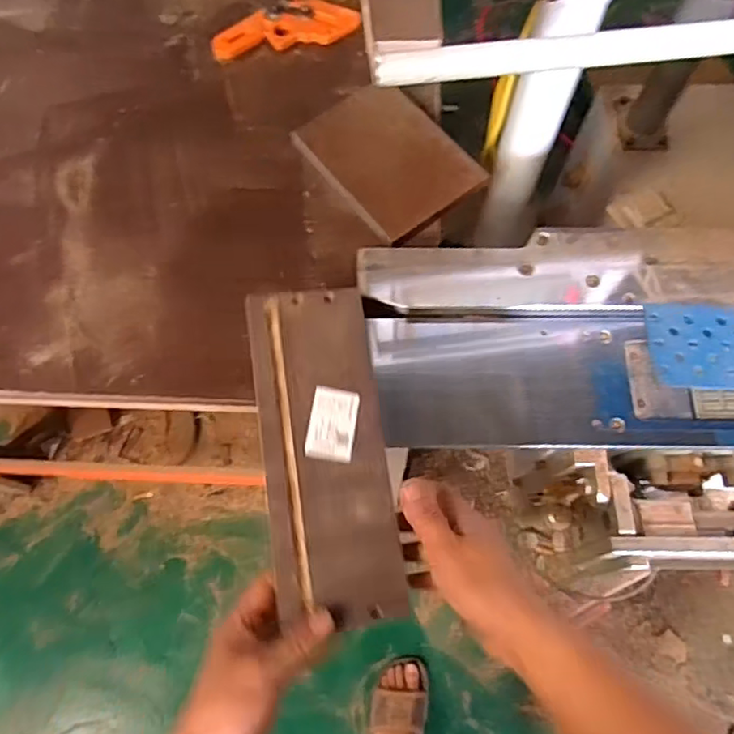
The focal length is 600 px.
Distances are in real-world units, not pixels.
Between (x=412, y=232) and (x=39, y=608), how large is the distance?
1.211 m

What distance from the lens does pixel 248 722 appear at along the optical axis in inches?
17.04

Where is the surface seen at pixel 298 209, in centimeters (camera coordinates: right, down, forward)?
(-7.9, -18.3, 69.0)

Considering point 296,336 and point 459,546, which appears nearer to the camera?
point 459,546

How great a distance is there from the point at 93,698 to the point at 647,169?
1.526 m

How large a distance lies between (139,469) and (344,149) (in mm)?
1024

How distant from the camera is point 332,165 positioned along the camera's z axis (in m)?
0.689

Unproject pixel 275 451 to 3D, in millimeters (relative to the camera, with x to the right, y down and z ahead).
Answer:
(-80, 74, 521)

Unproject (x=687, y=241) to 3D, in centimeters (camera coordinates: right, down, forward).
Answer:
(33.7, -13.2, 62.7)

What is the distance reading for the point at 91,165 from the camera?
0.713 metres

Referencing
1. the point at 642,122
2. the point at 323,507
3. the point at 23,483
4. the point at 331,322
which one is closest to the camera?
the point at 323,507

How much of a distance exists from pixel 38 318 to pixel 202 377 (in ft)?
0.624

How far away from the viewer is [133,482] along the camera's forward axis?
1.397 m

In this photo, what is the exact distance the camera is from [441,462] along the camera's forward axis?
1430 millimetres

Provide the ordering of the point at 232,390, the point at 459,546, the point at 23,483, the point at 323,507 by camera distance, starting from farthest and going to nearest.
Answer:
the point at 23,483, the point at 232,390, the point at 323,507, the point at 459,546

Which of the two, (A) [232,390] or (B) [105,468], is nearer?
(A) [232,390]

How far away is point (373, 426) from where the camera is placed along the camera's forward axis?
0.534 m

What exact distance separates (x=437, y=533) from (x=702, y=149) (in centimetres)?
107.0

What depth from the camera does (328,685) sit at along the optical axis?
1.274m

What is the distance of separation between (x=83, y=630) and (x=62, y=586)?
10.7cm

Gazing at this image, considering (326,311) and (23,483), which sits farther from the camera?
(23,483)

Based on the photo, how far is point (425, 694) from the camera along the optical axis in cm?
124.7

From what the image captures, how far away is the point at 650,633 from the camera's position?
1.293 metres
